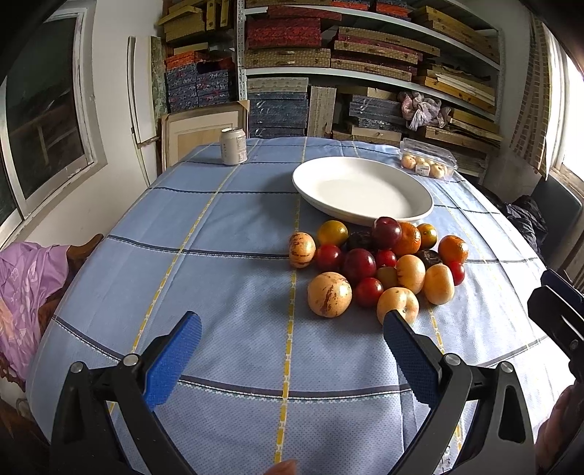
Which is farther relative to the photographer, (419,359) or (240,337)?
(240,337)

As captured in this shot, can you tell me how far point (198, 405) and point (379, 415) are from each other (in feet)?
0.49

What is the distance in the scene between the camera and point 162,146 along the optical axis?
1285 mm

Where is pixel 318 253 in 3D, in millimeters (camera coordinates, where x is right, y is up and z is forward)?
(28, -5, 251)

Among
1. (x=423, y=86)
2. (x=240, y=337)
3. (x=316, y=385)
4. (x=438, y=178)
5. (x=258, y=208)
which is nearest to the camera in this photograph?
(x=316, y=385)

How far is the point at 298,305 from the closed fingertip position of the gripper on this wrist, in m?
0.10

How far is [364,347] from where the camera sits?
18.7 cm

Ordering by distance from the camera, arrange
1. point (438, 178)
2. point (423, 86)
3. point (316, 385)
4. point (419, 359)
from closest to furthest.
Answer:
1. point (419, 359)
2. point (316, 385)
3. point (438, 178)
4. point (423, 86)

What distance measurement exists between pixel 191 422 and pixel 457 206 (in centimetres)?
57.2

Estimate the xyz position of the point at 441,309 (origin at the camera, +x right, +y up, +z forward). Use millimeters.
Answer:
(172, -70, 213)

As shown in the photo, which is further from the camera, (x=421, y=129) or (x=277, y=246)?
(x=421, y=129)

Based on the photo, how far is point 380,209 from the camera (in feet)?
1.17

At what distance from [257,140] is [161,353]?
2.438 ft

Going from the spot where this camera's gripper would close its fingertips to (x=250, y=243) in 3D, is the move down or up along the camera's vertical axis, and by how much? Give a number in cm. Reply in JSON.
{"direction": "up", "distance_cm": 4.2}

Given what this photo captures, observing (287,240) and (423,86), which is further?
(423,86)

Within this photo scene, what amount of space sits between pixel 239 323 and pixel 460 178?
69.9 centimetres

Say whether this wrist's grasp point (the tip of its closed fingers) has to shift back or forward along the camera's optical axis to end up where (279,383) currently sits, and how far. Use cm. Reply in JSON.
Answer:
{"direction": "forward", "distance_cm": 3.1}

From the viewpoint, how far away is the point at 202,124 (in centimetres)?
122.1

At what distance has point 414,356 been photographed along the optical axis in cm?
7.5

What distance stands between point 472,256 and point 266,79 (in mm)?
1463

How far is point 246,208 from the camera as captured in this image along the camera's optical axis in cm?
36.2

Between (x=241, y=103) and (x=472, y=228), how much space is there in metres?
1.39

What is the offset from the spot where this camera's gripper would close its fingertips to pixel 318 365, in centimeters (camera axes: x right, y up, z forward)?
(2.2, -6.6, 4.4)

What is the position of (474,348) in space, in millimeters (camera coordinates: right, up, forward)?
(199, -109, 168)

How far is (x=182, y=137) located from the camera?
4.138 ft

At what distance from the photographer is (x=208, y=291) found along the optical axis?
234mm

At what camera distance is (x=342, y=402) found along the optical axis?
148 millimetres
